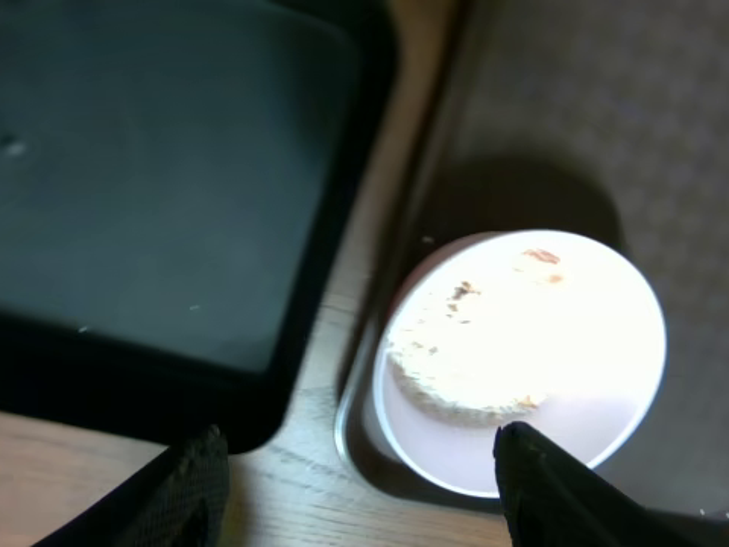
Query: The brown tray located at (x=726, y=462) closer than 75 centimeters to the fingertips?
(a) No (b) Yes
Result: b
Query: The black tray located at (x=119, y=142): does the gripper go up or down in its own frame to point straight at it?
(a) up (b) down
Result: a
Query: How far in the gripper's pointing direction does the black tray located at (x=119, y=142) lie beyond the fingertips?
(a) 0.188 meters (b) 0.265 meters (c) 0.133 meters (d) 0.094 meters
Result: c
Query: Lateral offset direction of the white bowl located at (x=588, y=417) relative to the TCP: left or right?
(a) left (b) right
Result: b
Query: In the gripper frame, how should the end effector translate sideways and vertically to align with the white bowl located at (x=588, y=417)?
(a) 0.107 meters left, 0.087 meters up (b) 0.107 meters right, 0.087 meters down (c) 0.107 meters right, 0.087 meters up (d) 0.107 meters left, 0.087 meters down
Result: b
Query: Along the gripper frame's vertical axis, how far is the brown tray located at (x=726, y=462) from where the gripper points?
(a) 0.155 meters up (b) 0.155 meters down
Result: b
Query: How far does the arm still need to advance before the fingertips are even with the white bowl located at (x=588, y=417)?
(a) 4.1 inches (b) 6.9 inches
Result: a
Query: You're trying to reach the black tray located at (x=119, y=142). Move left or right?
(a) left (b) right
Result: a
